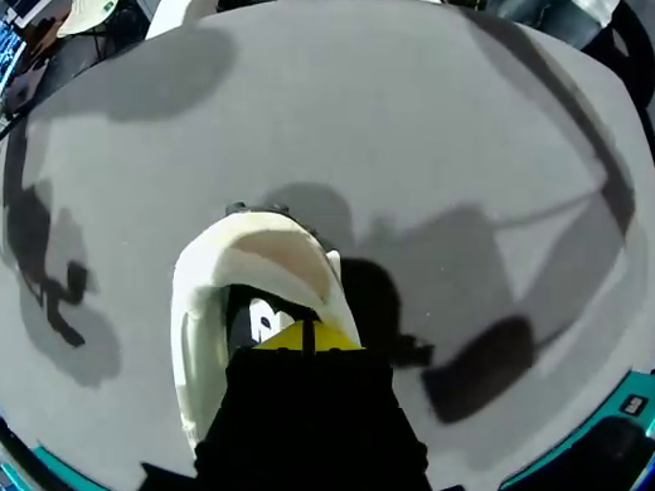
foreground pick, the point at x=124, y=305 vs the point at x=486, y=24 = point at x=124, y=305
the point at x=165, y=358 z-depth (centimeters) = 17.7
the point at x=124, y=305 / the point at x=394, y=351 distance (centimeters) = 22.6
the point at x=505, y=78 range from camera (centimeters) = 20.3
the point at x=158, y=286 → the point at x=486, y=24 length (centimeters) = 47.2
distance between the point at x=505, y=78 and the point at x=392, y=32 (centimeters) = 13.8
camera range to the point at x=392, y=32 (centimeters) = 20.1
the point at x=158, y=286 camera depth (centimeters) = 18.1
